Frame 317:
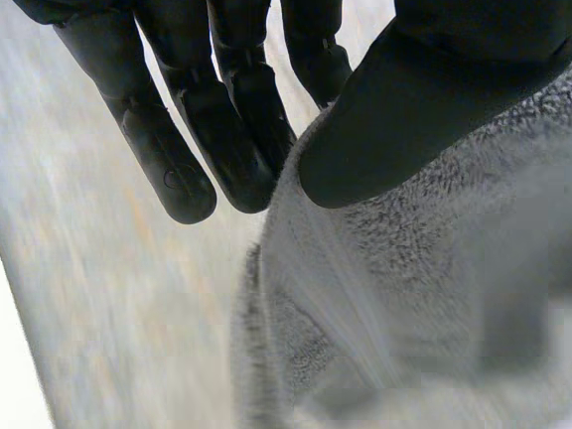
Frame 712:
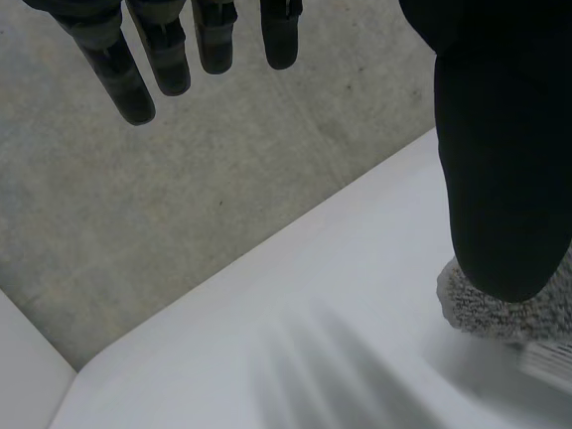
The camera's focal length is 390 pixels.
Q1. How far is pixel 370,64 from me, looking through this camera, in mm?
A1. 709

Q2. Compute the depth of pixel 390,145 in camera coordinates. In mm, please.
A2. 741

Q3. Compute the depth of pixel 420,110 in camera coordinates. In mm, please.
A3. 746

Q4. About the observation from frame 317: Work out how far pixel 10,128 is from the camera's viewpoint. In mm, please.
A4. 662

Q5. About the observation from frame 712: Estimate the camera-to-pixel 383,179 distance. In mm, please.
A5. 641

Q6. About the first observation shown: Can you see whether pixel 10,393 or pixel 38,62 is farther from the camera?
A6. pixel 38,62

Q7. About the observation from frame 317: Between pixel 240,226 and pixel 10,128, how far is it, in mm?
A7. 422

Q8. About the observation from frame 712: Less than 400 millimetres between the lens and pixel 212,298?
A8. no

